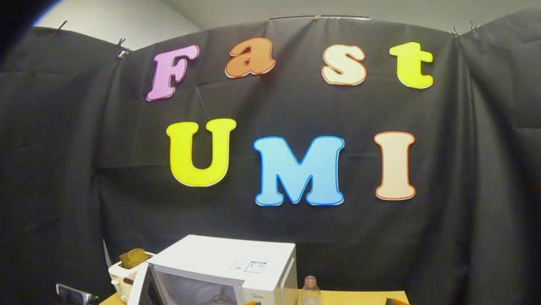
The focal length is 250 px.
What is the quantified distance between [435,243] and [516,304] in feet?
1.416

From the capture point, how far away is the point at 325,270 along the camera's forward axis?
2.620ft

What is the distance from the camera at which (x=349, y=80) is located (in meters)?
0.913

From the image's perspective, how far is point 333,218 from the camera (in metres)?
0.826

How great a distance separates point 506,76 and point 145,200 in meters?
1.601

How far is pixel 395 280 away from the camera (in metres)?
0.716

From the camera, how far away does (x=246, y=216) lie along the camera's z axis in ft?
2.975

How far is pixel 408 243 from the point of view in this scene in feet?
2.409

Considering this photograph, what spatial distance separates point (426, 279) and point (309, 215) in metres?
0.554

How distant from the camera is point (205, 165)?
0.980 metres

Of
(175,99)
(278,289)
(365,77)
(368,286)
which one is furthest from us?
(175,99)

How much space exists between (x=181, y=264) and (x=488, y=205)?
97.2 centimetres

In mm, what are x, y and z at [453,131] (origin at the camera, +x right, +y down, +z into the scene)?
(687, -134, 755)

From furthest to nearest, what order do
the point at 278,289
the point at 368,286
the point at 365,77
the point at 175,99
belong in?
the point at 175,99 > the point at 365,77 > the point at 368,286 > the point at 278,289

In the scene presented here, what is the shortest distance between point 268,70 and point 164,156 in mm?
602

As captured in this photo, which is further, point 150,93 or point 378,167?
point 150,93

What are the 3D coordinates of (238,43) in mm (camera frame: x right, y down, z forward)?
(-180, -599, 1068)

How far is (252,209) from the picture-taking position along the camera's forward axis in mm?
906

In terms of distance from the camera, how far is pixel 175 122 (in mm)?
1050

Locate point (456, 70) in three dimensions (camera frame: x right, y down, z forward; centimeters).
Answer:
(75.5, -46.7, 79.1)

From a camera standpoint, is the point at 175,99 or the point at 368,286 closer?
the point at 368,286

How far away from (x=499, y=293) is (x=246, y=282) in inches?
30.15

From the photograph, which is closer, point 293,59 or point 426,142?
point 426,142
